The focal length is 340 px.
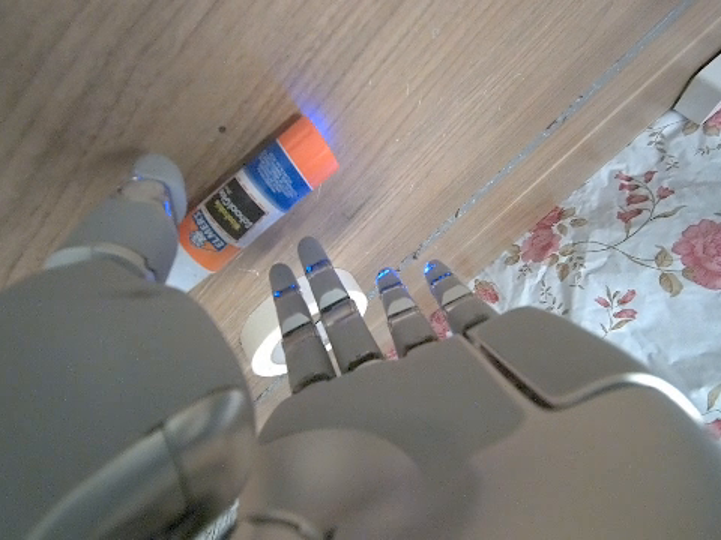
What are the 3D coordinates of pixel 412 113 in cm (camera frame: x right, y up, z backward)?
(3.1, 8.6, -20.3)

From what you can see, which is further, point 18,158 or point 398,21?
point 398,21

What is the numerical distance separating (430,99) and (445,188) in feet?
0.324

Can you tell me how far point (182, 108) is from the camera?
5.10 inches

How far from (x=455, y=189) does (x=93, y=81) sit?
0.261 meters

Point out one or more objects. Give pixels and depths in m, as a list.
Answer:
- glue stick (254, 195): 0.149 m

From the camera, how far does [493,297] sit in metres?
0.557

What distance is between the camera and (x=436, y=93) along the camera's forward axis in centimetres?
20.3

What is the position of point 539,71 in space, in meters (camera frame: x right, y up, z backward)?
(0.130, 0.132, -0.247)

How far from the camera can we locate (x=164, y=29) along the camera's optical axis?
11.0cm

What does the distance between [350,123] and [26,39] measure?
0.125m

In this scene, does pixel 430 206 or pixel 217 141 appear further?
pixel 430 206

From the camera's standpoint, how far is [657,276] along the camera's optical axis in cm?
44.7

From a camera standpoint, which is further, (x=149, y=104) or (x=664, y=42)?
(x=664, y=42)

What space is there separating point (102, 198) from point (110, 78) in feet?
0.150

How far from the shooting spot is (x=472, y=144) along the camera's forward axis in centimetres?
26.6

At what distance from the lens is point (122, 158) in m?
0.130

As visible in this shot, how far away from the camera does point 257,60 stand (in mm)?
133
